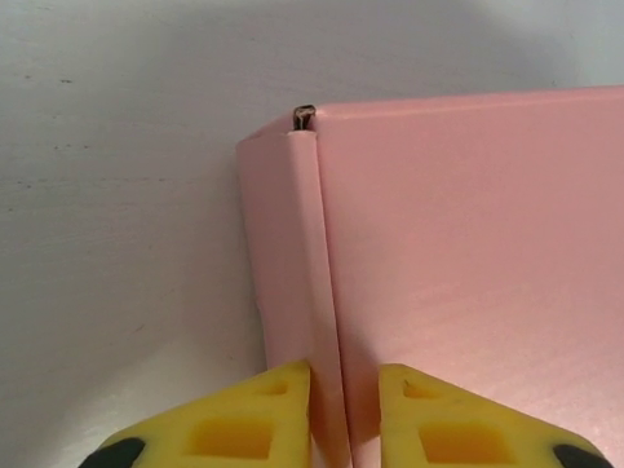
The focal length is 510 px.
How far must the jaws travel forward to reach the level of the box @ column 527, row 254, in millimetres? No need to be exact.
-> 27mm.
is it lined up with the box @ column 527, row 254 within 20mm or not
A. No
B. Yes
-> A.
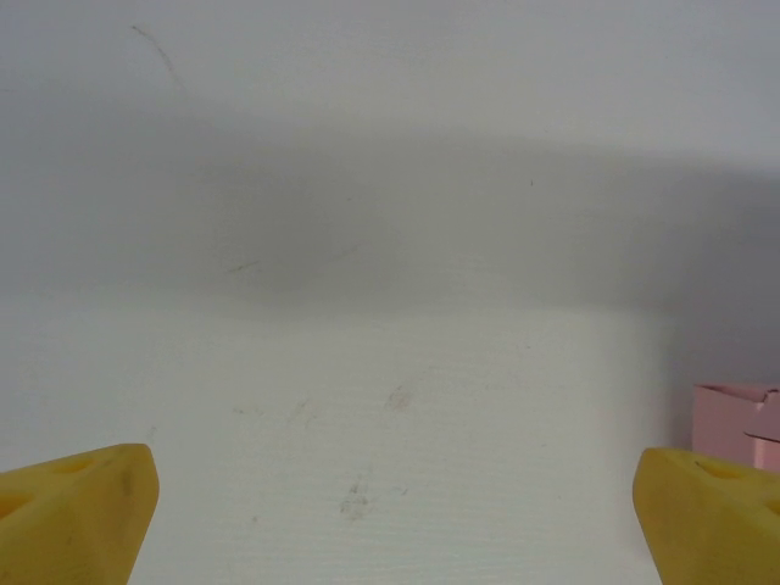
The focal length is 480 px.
How far must the jaws travel forward to reach the level of the box @ column 737, row 418?
A. 204mm
B. 94mm
-> B.
